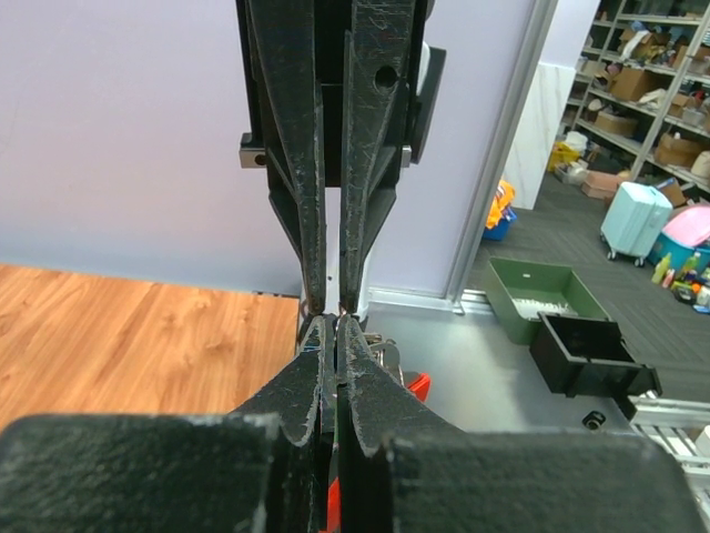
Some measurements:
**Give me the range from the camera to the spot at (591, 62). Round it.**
Around 5.7 m.

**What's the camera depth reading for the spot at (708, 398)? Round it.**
Around 2.2 m.

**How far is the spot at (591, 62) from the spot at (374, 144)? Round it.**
Around 6.6 m.

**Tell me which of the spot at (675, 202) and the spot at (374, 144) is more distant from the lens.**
The spot at (675, 202).

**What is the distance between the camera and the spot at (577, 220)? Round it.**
Around 4.1 m.

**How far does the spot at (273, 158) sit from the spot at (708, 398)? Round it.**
Around 2.7 m.

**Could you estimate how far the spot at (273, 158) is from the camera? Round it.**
Around 0.2 m.

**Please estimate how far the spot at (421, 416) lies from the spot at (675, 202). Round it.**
Around 4.6 m.

